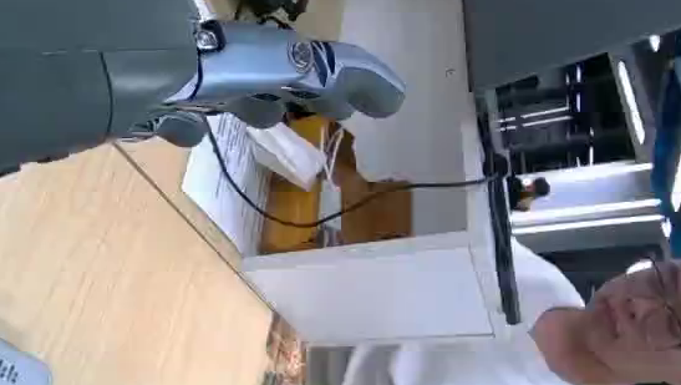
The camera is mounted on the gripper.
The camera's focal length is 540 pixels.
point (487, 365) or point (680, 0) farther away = point (487, 365)
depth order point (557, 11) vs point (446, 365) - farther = point (446, 365)
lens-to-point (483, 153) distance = 538 mm
